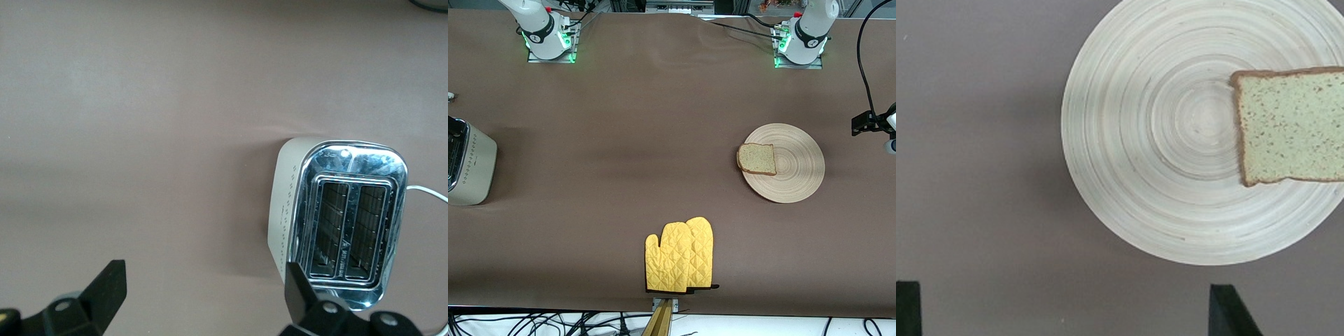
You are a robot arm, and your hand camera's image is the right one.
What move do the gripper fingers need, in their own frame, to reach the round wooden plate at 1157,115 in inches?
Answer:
2.8 inches to the right; 1.0 inches up; 13.1 inches forward.
